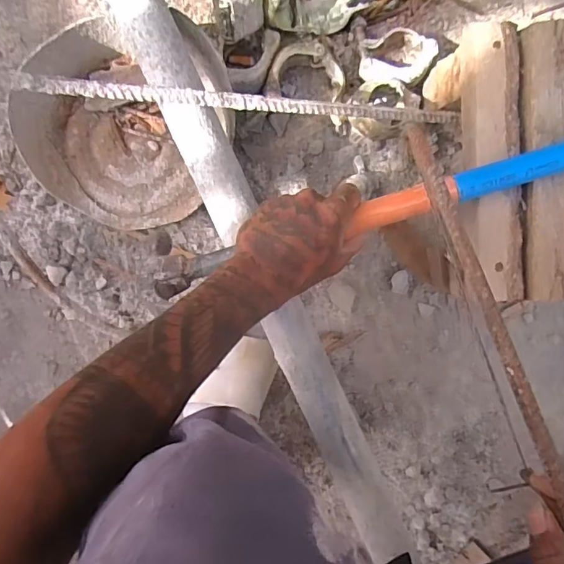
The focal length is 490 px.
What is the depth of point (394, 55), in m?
0.53
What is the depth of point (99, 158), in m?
0.48
